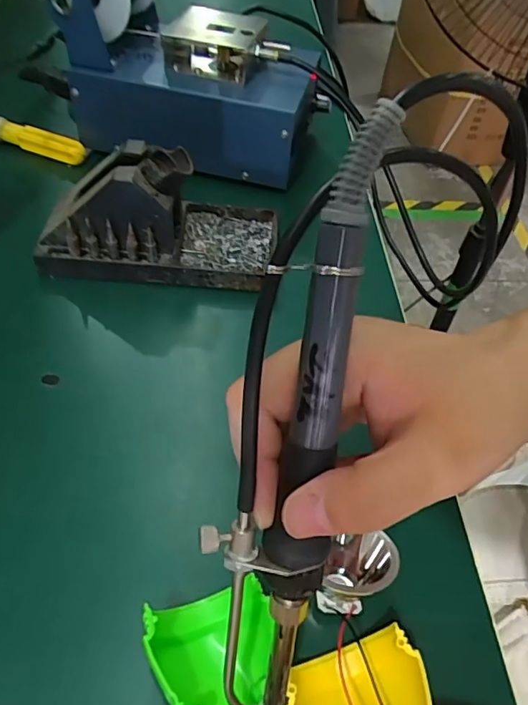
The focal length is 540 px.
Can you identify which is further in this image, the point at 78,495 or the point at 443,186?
the point at 443,186

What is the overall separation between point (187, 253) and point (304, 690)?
10.59 inches

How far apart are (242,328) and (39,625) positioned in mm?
192

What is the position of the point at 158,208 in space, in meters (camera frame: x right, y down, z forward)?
(-0.066, -0.089, 0.333)

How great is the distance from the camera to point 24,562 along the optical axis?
242 mm

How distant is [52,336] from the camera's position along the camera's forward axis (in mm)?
328

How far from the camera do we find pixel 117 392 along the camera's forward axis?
1.010 ft

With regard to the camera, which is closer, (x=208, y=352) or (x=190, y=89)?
(x=208, y=352)

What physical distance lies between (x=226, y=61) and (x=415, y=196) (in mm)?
1545

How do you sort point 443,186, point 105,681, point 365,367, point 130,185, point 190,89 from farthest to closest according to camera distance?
point 443,186 → point 190,89 → point 130,185 → point 105,681 → point 365,367

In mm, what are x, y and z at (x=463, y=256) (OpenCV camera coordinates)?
(351, -169, 955)

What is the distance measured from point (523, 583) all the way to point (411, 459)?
14.6cm

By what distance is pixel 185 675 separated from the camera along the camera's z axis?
21.2 cm

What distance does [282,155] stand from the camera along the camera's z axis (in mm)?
415

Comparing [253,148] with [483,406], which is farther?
[253,148]

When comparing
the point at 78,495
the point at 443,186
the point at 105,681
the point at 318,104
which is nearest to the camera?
the point at 105,681

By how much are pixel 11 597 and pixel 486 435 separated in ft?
0.680

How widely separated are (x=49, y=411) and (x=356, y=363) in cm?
19.6

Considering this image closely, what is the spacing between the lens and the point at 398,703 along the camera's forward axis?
210 millimetres

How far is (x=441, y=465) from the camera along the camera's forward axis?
162 millimetres

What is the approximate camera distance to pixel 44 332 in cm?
32.9

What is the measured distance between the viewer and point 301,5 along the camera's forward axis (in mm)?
885

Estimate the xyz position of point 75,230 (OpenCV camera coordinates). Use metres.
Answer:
(-0.121, -0.079, 0.343)
